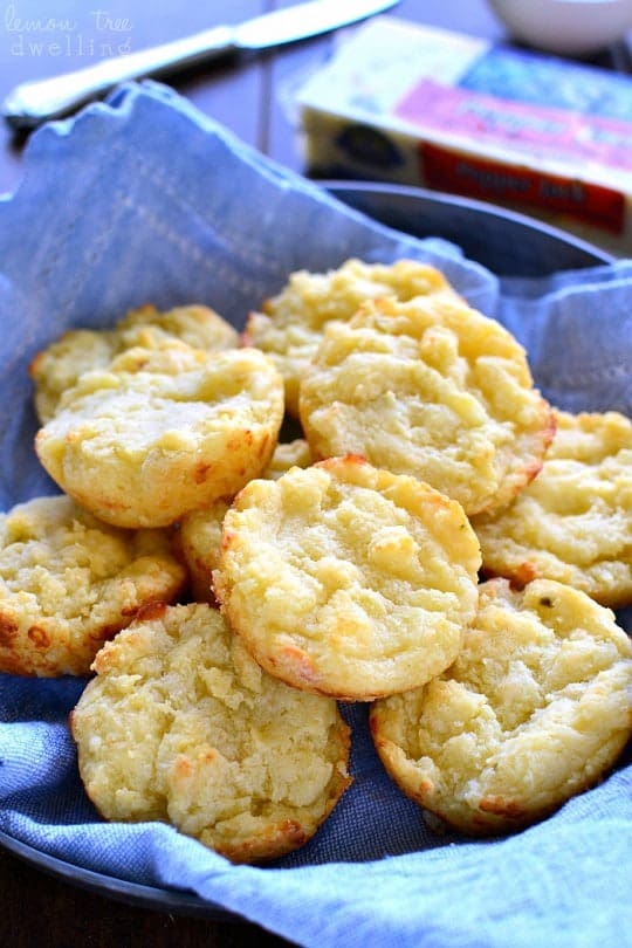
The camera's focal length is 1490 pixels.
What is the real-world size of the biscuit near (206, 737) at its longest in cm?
6.7 cm.

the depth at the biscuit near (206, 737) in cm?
36.0 cm.

